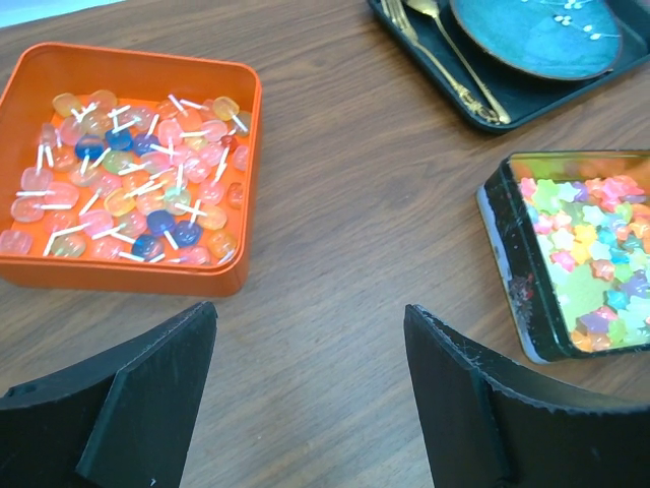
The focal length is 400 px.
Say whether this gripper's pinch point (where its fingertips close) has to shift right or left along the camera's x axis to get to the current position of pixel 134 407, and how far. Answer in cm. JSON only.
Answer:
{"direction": "left", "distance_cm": 3.5}

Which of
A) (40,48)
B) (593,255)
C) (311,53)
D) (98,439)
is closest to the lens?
(98,439)

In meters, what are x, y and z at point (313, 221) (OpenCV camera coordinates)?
(-0.016, -0.023, 0.344)

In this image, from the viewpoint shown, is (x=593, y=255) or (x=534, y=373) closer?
(x=534, y=373)

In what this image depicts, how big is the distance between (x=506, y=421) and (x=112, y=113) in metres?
0.39

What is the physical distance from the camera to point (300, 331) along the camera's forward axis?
30.5 centimetres

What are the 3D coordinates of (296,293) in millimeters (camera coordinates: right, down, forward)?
(-28, 37, 317)

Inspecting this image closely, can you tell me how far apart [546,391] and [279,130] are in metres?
0.35

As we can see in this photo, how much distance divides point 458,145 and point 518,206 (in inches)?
4.26

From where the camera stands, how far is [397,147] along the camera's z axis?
38.8 centimetres

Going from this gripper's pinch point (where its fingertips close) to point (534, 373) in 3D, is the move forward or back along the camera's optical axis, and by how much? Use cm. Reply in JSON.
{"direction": "back", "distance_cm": 6.2}

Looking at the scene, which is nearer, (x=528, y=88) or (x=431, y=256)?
(x=431, y=256)

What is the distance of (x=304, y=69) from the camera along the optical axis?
412mm

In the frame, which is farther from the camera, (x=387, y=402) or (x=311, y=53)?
(x=311, y=53)

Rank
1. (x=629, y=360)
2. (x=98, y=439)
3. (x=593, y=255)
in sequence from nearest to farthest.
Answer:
1. (x=98, y=439)
2. (x=629, y=360)
3. (x=593, y=255)

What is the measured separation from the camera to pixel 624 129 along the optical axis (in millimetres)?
444

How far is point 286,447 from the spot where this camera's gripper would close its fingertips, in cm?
17.1

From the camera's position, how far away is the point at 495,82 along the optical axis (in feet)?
1.43

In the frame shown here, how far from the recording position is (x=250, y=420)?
10.87 inches

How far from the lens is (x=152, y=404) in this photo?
9.5 cm

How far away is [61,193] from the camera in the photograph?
1.025 feet

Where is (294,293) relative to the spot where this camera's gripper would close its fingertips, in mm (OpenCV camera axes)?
(-22, 12, 168)

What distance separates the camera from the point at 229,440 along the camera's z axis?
270mm

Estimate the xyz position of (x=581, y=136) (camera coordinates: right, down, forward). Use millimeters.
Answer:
(274, -121, 430)

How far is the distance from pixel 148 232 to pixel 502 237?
11.61 inches

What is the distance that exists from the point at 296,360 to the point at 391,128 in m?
0.24

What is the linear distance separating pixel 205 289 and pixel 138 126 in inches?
6.61
